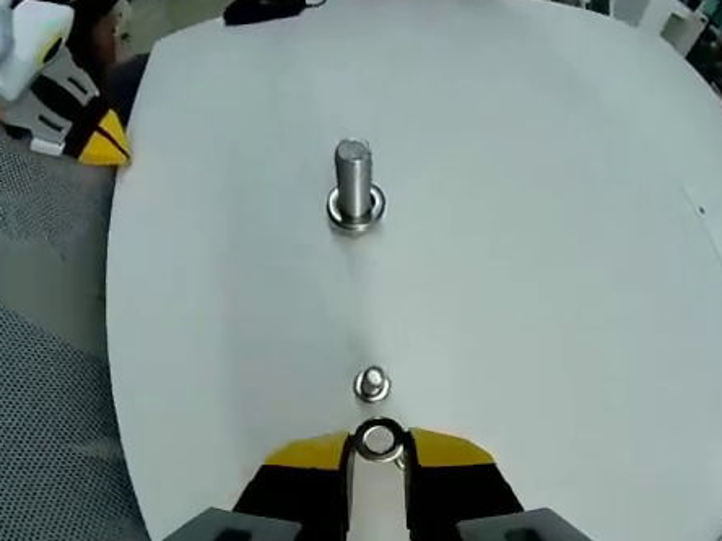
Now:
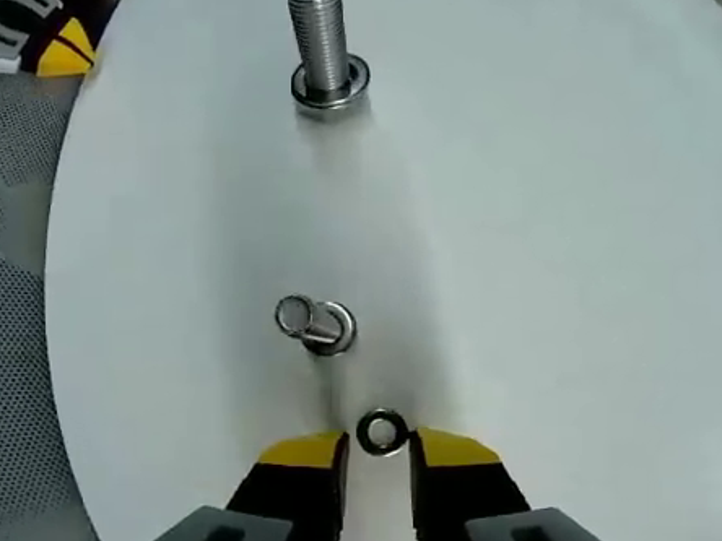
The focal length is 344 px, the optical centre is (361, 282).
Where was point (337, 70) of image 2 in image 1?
[363, 203]
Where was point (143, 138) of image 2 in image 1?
[195, 237]
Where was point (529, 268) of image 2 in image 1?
[501, 338]
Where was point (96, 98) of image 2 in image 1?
[131, 187]
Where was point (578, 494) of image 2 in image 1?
[553, 493]
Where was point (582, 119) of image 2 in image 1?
[541, 214]
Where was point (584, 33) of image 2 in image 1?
[546, 127]
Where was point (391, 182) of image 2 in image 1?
[402, 284]
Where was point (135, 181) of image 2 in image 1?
[194, 275]
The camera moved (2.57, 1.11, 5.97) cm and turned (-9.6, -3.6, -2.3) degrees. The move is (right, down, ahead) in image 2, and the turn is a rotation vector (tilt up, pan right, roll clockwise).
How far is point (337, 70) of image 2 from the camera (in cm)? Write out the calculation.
Same point in image 1: (363, 203)
Lens distortion: too large to triangulate
Estimated depth: about 12.4 cm
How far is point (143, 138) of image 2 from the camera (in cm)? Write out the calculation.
Same point in image 1: (195, 237)
Lens distortion: too large to triangulate
Estimated depth: about 15.6 cm
